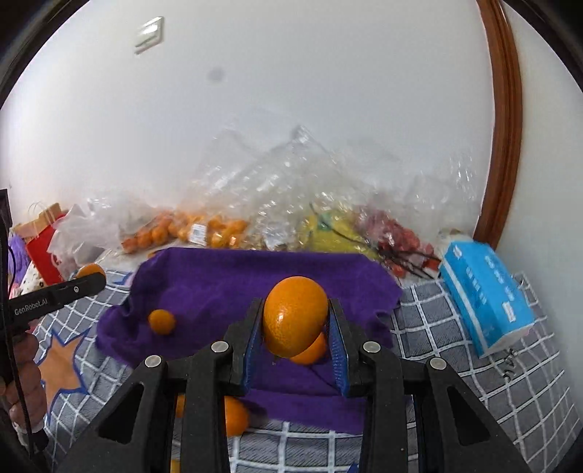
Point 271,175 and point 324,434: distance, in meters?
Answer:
0.383 m
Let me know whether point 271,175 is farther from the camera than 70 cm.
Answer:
Nope
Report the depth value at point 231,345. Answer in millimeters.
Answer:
78 mm
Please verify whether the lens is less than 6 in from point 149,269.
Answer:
Nope
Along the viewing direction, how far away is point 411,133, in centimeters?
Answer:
35.4 cm
